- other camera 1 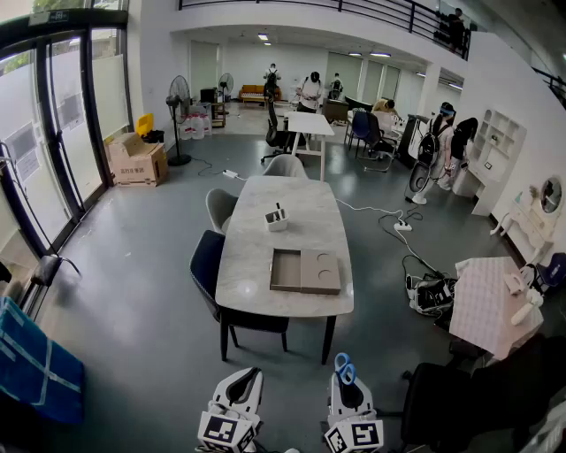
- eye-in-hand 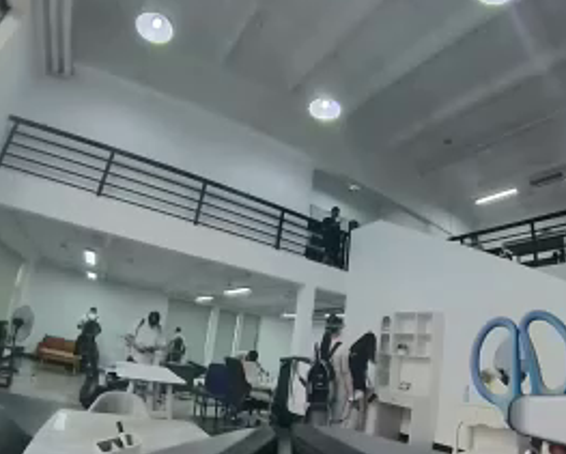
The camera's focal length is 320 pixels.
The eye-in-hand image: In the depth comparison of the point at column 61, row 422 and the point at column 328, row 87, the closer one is the point at column 61, row 422.
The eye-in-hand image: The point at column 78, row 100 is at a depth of 425 cm.
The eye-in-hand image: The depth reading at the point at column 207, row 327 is 728 cm.
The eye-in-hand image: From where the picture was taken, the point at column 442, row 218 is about 740 cm away.
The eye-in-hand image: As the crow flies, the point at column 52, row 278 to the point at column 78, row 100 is 386 cm.
